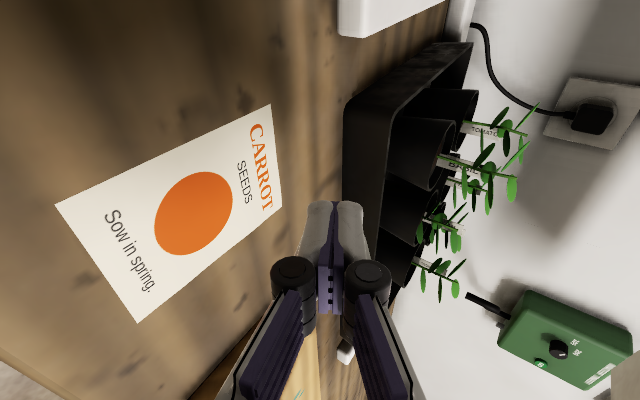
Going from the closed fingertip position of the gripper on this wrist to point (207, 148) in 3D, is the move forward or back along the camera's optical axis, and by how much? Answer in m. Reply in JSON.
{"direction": "forward", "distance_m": 0.024}

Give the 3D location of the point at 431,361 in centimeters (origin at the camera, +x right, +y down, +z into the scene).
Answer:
(35.7, 51.7, 99.1)

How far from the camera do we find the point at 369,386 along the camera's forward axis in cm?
8.4

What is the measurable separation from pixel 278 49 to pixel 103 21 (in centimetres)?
9.1

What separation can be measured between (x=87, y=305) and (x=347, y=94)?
0.726 feet

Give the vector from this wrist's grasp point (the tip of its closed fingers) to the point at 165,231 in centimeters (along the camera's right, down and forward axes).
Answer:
(-8.3, -0.2, 2.0)

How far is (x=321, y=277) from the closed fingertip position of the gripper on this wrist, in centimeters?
3.1

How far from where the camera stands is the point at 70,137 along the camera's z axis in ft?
0.358

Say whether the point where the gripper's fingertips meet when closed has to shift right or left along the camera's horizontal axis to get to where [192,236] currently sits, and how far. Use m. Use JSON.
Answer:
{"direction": "left", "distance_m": 0.077}

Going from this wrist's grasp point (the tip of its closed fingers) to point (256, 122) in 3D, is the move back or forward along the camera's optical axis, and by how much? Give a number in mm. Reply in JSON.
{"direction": "forward", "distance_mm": 47}

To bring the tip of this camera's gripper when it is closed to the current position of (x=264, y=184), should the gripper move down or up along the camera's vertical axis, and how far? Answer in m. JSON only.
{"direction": "up", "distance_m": 0.028}

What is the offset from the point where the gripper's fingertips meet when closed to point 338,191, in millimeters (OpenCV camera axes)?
(13, -26, 177)

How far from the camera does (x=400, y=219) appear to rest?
34.8cm

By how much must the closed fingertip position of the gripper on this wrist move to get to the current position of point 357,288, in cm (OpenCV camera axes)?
(0.5, 0.9, -4.2)

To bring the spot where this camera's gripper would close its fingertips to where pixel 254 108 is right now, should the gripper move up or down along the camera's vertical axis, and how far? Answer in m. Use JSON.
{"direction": "up", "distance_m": 0.070}

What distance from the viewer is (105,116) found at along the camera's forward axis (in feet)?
0.380

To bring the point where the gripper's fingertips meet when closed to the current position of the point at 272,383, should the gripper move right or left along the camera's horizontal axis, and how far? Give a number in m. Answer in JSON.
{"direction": "left", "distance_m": 0.018}

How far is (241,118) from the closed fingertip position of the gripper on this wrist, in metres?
0.088

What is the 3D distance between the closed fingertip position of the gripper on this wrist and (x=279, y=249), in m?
0.129

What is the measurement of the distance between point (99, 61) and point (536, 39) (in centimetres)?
49.8
